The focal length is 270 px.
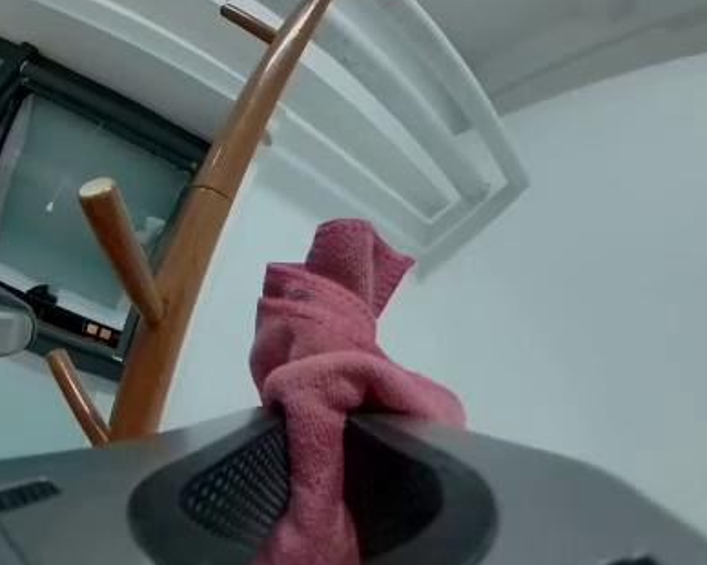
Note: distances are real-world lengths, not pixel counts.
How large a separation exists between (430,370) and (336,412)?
1.177 metres

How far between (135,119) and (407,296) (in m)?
1.373

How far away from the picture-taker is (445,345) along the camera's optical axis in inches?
45.62

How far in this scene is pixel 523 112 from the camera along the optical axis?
1.158m

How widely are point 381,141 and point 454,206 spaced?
538 mm

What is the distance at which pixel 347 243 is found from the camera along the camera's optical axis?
110mm

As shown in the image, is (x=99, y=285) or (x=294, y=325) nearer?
(x=294, y=325)

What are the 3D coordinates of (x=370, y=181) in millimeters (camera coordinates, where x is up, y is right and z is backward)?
(442, 81, -1160)

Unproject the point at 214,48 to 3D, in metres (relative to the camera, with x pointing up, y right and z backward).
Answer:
(0.800, -0.451, -0.676)

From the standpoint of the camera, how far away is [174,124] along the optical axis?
82.3 centimetres

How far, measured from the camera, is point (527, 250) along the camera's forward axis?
100.0 centimetres

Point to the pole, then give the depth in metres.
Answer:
[212, 219], 0.152 metres

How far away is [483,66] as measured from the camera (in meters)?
1.332

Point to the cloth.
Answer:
(325, 354)

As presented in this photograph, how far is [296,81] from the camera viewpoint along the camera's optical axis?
81.8 cm

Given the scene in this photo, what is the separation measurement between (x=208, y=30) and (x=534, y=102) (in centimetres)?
147.8

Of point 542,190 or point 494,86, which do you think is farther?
point 494,86

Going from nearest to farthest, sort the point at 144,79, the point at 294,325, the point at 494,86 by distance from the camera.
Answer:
the point at 294,325
the point at 144,79
the point at 494,86

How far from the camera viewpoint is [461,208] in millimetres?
1322
